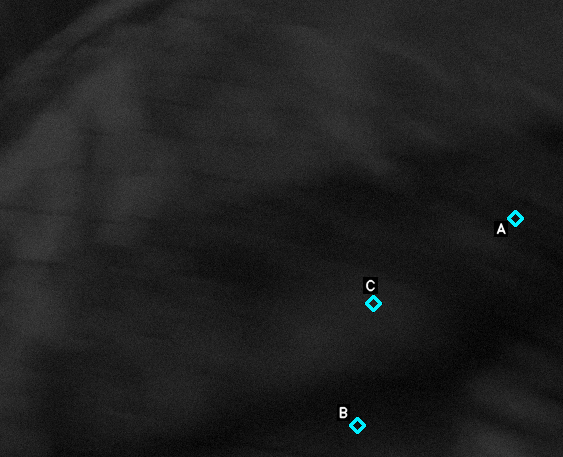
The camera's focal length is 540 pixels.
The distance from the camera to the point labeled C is 0.266 meters.
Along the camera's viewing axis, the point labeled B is 0.259 meters out.
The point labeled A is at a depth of 0.322 meters.
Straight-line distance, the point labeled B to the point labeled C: 0.063 meters.
